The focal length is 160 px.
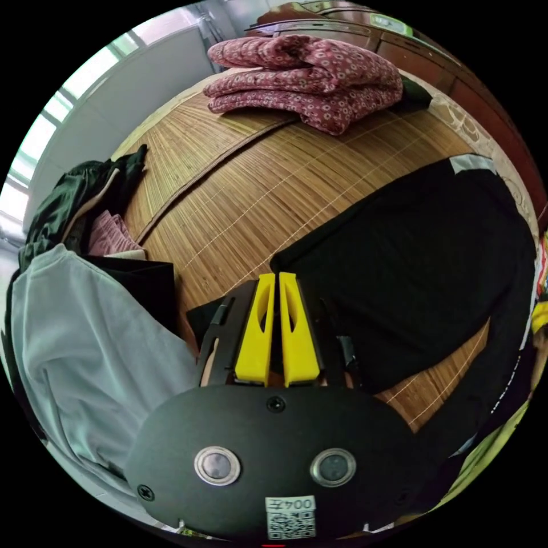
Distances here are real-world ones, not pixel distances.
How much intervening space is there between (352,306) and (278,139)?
0.287 meters

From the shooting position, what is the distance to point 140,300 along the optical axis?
6.03 inches

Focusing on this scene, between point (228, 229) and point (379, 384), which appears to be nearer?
point (379, 384)

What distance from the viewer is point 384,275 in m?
0.160

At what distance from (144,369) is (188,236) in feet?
0.626

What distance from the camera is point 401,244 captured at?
6.29 inches

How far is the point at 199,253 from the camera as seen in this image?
0.209m

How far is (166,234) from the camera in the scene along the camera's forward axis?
0.226m

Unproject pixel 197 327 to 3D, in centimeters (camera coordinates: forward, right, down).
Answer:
(19.6, -10.6, 6.5)

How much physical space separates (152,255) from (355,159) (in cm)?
36.7

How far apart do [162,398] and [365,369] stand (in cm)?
24.0

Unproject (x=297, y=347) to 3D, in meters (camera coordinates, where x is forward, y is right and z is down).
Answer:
(0.071, 0.010, 0.032)

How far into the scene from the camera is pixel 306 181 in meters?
0.196

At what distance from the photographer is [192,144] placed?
25.5 cm

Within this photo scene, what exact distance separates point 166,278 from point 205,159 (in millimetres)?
228

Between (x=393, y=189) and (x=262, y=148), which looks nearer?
(x=393, y=189)

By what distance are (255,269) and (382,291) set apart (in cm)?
15.2

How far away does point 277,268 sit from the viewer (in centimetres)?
18.6

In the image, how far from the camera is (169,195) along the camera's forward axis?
0.235 meters

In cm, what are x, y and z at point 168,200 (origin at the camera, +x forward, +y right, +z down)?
(23.4, -19.7, -14.4)
